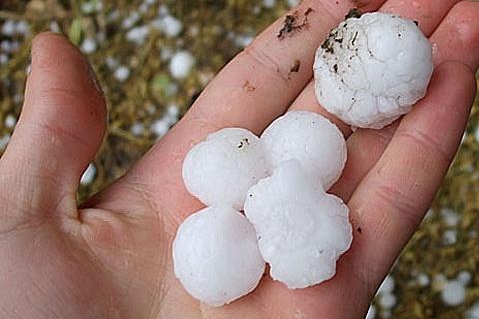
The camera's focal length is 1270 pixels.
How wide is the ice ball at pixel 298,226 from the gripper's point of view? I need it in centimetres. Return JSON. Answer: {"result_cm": 2.6}
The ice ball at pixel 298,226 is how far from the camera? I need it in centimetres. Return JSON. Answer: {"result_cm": 34.3}
